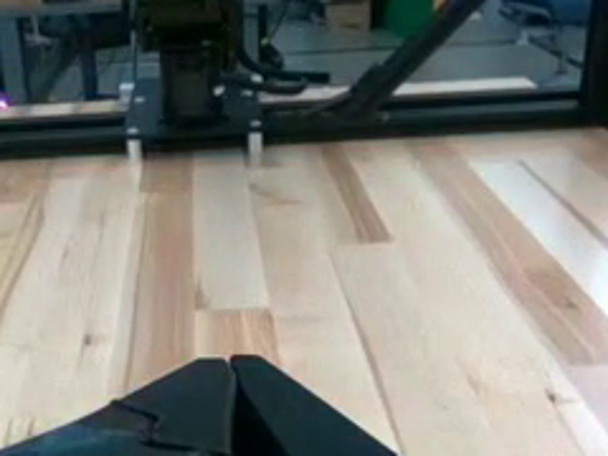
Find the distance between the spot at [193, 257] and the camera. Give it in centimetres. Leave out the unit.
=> 53.9
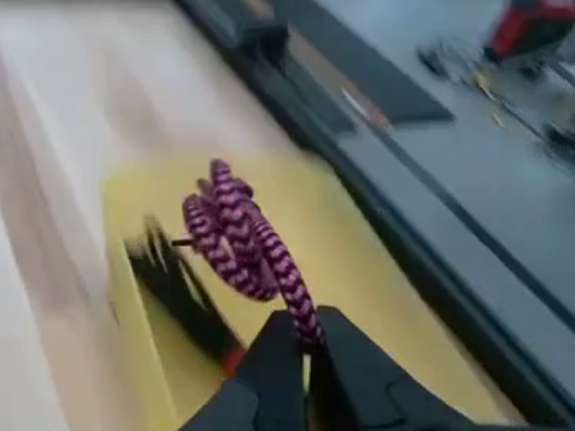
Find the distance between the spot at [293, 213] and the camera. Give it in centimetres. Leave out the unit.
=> 32.0
